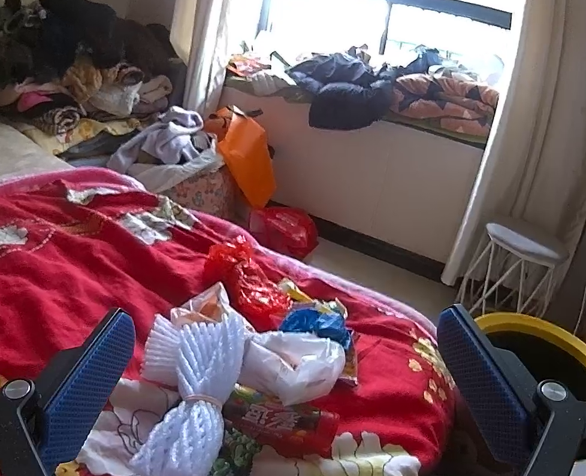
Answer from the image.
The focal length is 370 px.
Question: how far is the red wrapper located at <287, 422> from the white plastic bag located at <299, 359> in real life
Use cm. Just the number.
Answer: 5.1

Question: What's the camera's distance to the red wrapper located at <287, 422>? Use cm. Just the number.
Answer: 25.7

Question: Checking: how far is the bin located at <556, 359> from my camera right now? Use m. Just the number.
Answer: 0.439

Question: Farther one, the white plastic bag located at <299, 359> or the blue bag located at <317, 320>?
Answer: blue bag

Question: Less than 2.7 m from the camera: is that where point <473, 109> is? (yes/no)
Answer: yes

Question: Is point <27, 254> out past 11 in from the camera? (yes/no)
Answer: yes

